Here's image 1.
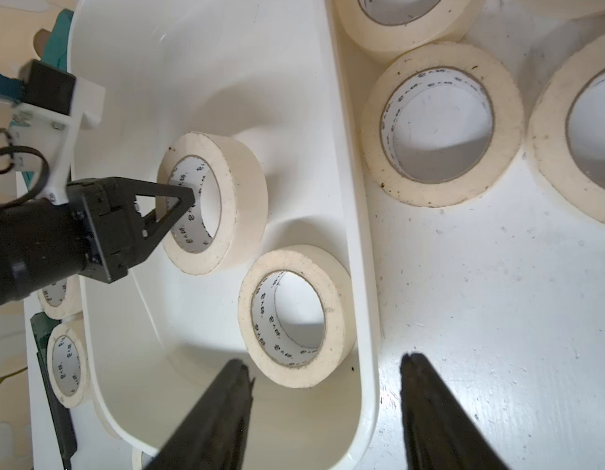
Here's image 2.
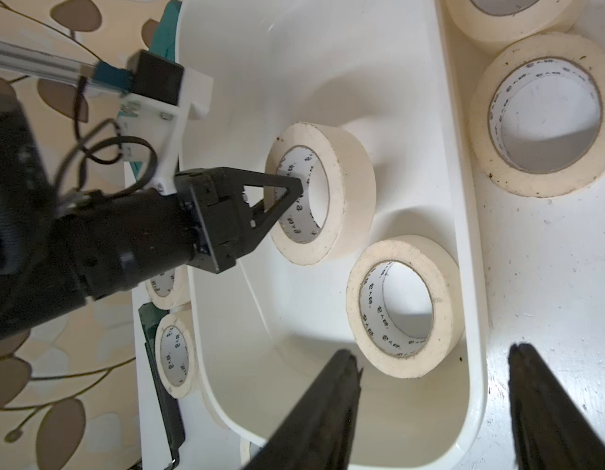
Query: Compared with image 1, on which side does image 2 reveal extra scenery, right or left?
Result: left
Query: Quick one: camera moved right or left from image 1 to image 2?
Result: left
